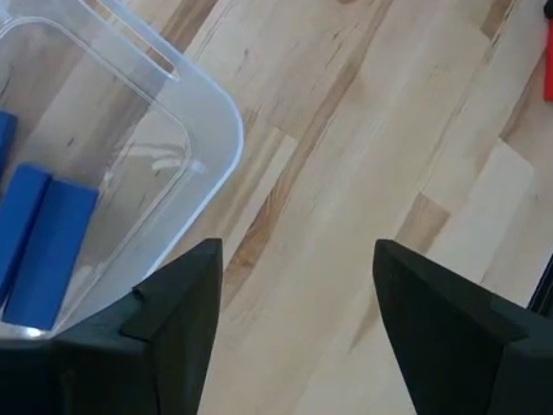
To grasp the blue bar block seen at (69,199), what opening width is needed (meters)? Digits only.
0.024
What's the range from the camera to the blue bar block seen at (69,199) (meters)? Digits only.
0.211
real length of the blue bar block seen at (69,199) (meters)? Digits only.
0.075
